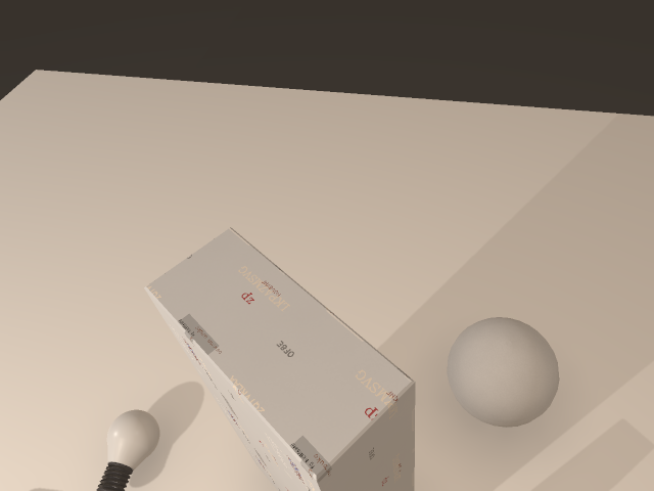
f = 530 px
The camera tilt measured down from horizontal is 48°.
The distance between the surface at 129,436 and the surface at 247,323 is 0.21 m.
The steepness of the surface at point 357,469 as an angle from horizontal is 90°.
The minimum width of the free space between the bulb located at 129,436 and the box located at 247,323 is 0.07 m.
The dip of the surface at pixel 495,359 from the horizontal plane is 22°.
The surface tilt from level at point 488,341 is 21°.
